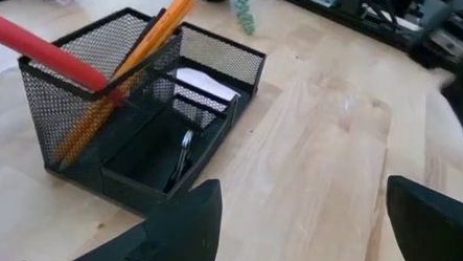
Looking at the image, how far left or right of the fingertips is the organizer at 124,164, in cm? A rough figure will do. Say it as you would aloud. left: thirteen centimetres
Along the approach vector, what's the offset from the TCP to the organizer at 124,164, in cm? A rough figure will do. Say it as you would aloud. fifteen centimetres
